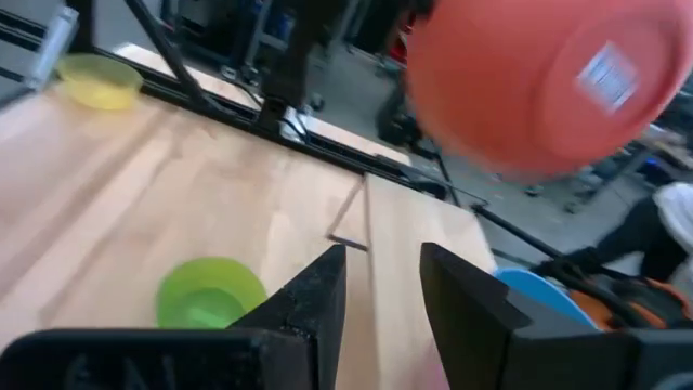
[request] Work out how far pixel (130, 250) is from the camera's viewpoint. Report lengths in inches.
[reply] The camera is separated from pixel (130, 250) by 17.1 in.
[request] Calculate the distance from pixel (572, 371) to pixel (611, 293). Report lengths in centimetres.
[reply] The distance of pixel (572, 371) from pixel (611, 293) is about 227.6 cm.
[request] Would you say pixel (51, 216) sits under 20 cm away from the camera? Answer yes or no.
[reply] No.
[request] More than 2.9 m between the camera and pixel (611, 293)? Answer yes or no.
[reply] No.
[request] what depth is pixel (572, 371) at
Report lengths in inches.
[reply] In this image, the depth of pixel (572, 371) is roughly 1.7 in.
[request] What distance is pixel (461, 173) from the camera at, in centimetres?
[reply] The z-distance from the camera to pixel (461, 173) is 329.1 cm.
